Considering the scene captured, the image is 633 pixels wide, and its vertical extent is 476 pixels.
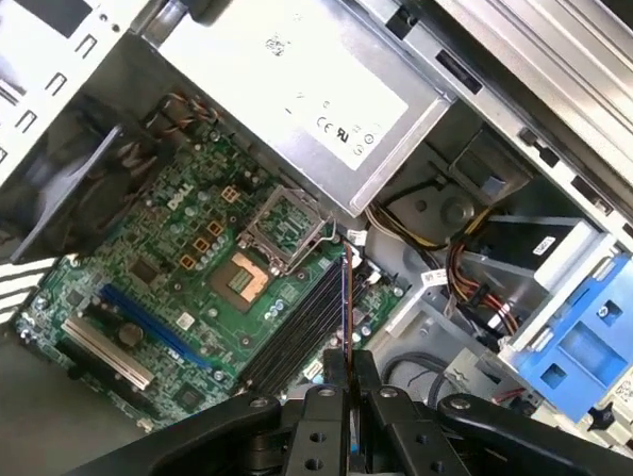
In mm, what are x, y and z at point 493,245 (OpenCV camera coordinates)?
(123, 5, 290)

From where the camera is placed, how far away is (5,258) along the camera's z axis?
0.267 metres

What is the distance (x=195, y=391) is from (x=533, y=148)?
0.321 m

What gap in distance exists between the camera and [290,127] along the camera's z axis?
213mm

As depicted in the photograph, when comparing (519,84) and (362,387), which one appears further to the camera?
(519,84)

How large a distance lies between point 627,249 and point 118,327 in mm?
369

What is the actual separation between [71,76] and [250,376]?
26.3 cm

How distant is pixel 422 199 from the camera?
37.1 cm

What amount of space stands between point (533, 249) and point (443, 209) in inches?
5.39

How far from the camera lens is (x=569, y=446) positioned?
3.36 inches

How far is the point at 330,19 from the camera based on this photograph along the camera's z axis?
210 millimetres

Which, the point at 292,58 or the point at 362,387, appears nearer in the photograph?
the point at 362,387

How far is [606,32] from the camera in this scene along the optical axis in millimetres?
366

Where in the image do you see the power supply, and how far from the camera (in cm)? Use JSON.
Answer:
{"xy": [298, 75], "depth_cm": 21.1}

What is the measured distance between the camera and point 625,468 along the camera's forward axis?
0.078 meters

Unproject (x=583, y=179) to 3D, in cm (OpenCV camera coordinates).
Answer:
(13.4, -2.9, 20.9)

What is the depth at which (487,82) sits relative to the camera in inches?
8.00

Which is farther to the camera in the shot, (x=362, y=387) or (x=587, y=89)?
(x=587, y=89)
